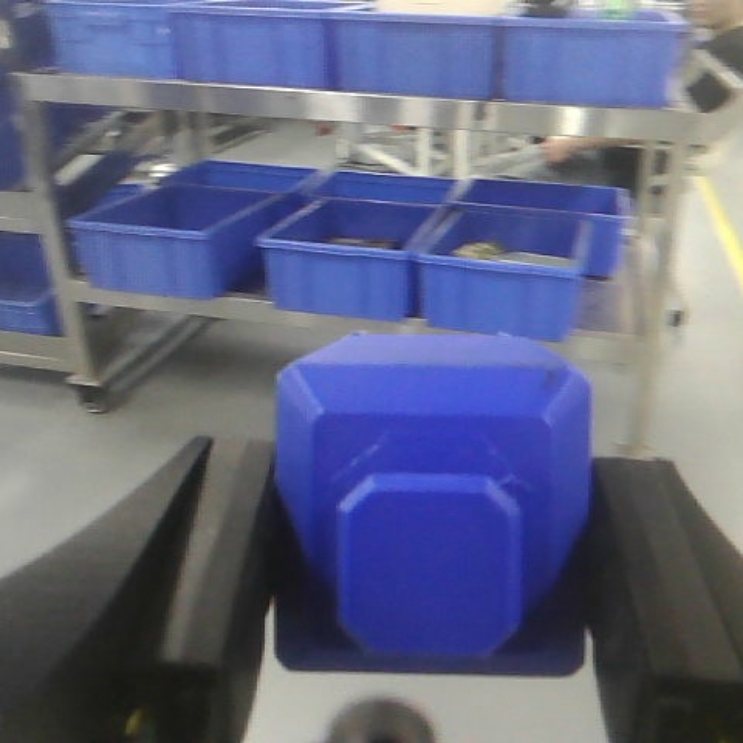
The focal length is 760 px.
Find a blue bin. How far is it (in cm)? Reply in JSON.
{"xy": [431, 463], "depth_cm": 9.5}
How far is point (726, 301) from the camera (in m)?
2.737
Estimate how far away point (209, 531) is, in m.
0.093
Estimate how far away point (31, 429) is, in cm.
196.4
